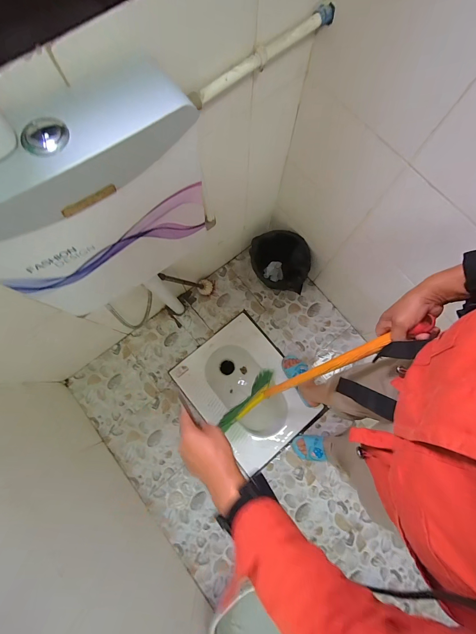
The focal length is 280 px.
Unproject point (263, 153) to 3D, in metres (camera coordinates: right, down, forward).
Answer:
(0.078, -0.491, 0.829)

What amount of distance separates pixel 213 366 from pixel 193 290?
1.282 ft

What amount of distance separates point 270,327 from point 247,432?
47.8 cm

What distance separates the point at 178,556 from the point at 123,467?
39.5 cm

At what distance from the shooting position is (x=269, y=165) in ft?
2.909

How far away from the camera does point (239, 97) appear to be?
0.602m

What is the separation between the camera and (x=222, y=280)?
1.326m

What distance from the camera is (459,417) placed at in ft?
0.680

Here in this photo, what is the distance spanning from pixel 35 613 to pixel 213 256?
3.764 feet

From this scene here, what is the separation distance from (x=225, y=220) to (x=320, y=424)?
36.73 inches

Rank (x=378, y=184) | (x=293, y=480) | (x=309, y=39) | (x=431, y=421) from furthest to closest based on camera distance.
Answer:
(x=293, y=480) → (x=378, y=184) → (x=309, y=39) → (x=431, y=421)

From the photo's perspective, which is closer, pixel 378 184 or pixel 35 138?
pixel 35 138

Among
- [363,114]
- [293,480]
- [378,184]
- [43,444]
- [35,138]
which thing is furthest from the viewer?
[293,480]

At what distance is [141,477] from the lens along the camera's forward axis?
1.147 metres

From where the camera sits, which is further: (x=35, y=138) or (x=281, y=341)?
(x=281, y=341)

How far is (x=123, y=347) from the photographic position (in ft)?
3.985

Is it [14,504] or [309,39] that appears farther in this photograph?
[14,504]

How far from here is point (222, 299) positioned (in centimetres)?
127.5

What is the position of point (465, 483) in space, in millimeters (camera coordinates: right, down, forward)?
(162, 118, 196)

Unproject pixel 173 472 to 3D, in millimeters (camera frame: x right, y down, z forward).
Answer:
(-270, 651, 1153)

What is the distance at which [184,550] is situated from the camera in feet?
3.574

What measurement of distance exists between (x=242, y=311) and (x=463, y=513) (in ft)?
3.638

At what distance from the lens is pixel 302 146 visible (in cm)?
81.2
